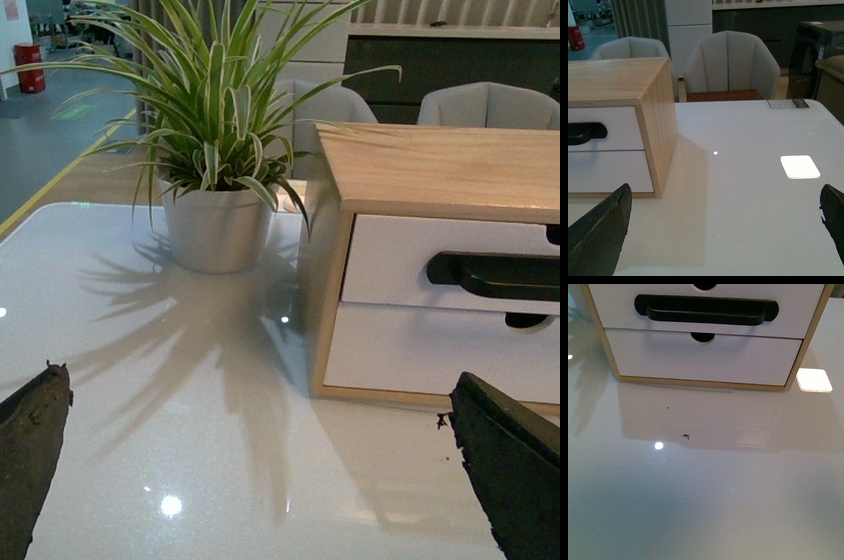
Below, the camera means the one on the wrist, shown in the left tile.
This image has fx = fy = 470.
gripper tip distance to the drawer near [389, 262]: 293 mm
